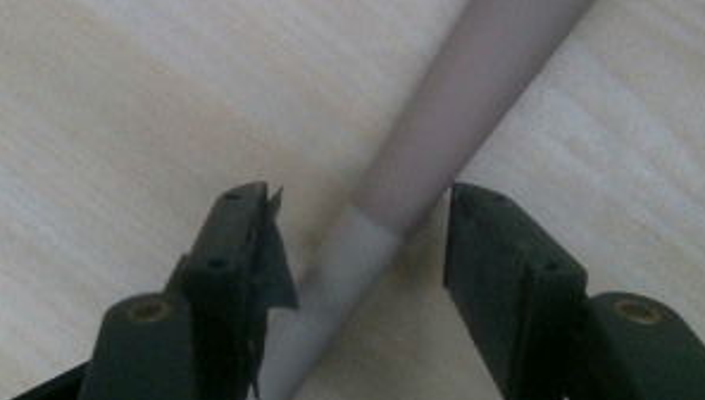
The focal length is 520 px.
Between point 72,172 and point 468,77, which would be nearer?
point 468,77

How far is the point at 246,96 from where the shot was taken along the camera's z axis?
4.75 inches

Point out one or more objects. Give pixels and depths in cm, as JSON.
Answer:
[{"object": "handle", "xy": [508, 34], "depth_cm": 10.0}]

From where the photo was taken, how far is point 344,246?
0.095 meters

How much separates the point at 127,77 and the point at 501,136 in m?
0.090

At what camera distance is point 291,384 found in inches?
3.86

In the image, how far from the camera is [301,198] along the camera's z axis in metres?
0.123

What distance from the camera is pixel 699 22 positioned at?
12.0 centimetres

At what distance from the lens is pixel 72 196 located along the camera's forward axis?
12.3cm

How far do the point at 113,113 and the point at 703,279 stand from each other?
0.145 m

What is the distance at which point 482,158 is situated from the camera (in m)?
0.123

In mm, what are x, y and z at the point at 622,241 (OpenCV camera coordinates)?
(62, 10, 125)

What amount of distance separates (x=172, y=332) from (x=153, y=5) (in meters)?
0.088

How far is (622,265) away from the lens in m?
0.126

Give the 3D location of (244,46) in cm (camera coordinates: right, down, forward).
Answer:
(-2.6, -3.6, 11.9)

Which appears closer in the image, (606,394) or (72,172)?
(606,394)

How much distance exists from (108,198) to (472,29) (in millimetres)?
92

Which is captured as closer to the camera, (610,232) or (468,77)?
(468,77)
